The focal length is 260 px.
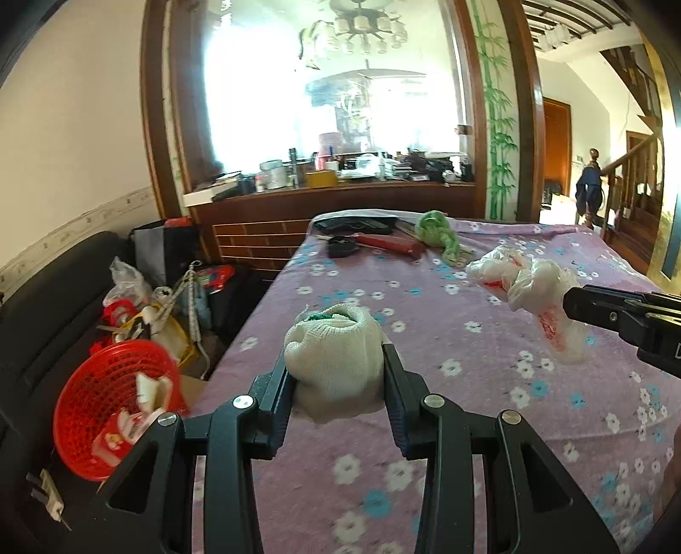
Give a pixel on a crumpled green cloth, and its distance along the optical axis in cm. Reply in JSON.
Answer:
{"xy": [436, 232], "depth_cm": 51.0}

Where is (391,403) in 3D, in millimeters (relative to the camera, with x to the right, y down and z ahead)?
(19, 43, 86)

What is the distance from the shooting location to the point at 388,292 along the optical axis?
399 mm

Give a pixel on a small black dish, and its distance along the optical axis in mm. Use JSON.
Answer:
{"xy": [341, 247], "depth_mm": 528}

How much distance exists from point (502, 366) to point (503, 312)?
0.350 feet

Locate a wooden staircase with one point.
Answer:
[629,179]

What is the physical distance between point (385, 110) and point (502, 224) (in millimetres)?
632

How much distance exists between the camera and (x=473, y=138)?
716 mm

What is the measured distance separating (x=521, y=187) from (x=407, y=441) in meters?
1.149

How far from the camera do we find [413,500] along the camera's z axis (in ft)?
0.464

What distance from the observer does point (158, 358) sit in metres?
0.263

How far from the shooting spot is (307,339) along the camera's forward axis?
94 millimetres

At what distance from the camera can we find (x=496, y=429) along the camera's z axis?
2.46 inches

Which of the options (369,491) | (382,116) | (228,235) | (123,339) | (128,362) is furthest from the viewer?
(228,235)

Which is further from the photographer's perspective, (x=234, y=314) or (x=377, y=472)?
(x=234, y=314)

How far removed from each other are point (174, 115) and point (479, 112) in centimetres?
127.0

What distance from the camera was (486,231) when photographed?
1.910 feet

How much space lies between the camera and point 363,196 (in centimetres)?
84.3

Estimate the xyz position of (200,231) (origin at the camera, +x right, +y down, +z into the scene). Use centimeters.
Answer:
(-67.2, -25.2, 112.7)

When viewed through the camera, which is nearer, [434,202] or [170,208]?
[434,202]

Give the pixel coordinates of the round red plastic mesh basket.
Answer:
(111, 405)

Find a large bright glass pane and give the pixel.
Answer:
(319,107)
